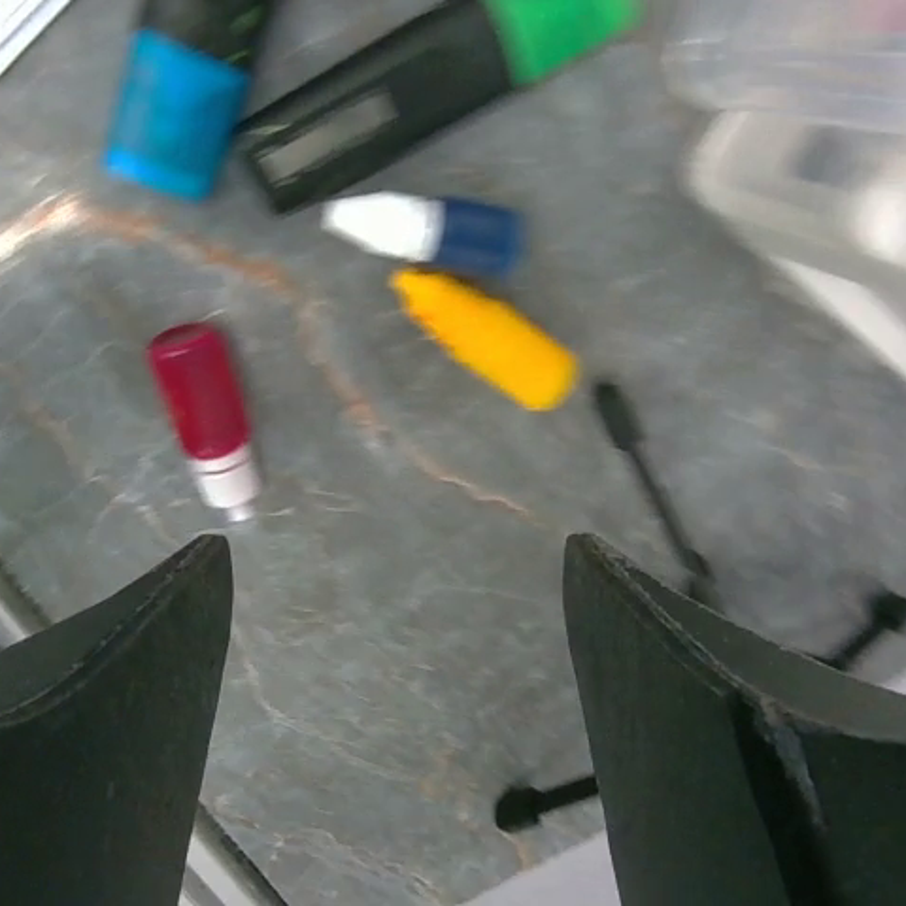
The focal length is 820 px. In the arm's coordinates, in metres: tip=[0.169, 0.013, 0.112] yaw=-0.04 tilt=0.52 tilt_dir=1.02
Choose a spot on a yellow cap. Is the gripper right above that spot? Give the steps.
Yellow cap: pixel (478, 329)
Going straight down, the gripper lands at: (303, 365)
Gap right in the image ≈ 0.048 m
Gap up in the image ≈ 0.012 m
Image right, in the arm's axes = (cos(yaw), sin(yaw)) = (cos(-0.04), sin(-0.04)) = (0.999, -0.040)
Image up, in the arm's axes = (-sin(yaw), cos(yaw)) = (0.040, 0.999)
Move = gap right × image right + gap up × image up = 0.048 × (0.999, -0.040) + 0.012 × (0.040, 0.999) = (0.048, 0.010) m
Goal = tip + move = (0.169, 0.013) + (0.048, 0.010) = (0.217, 0.023) m
Distance to move = √(0.048² + 0.010²) = 0.049 m
Lined up (within 0.02 m)? 0.049 ≥ 0.02, so no
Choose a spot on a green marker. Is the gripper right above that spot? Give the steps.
Green marker: pixel (478, 48)
Going straight down, the gripper lands at: (303, 365)
Gap right in the image ≈ 0.045 m
Gap up in the image ≈ 0.084 m
Image right, in the arm's axes = (cos(yaw), sin(yaw)) = (cos(-0.04), sin(-0.04)) = (0.999, -0.040)
Image up, in the arm's axes = (-sin(yaw), cos(yaw)) = (0.040, 0.999)
Move = gap right × image right + gap up × image up = 0.045 × (0.999, -0.040) + 0.084 × (0.040, 0.999) = (0.048, 0.082) m
Goal = tip + move = (0.169, 0.013) + (0.048, 0.082) = (0.217, 0.095) m
Distance to move = √(0.048² + 0.082²) = 0.095 m
Lined up (within 0.02 m)? 0.095 ≥ 0.02, so no
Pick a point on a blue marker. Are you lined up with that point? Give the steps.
Blue marker: pixel (195, 42)
Going straight down, the gripper lands at: (303, 365)
Gap right in the image ≈ -0.023 m
Gap up in the image ≈ 0.085 m
Image right, in the arm's axes = (cos(yaw), sin(yaw)) = (cos(-0.04), sin(-0.04)) = (0.999, -0.040)
Image up, in the arm's axes = (-sin(yaw), cos(yaw)) = (0.040, 0.999)
Move = gap right × image right + gap up × image up = -0.023 × (0.999, -0.040) + 0.085 × (0.040, 0.999) = (-0.020, 0.086) m
Goal = tip + move = (0.169, 0.013) + (-0.020, 0.086) = (0.149, 0.099) m
Distance to move = √((-0.020)² + 0.086²) = 0.088 m
Lined up (within 0.02 m)? 0.088 ≥ 0.02, so no
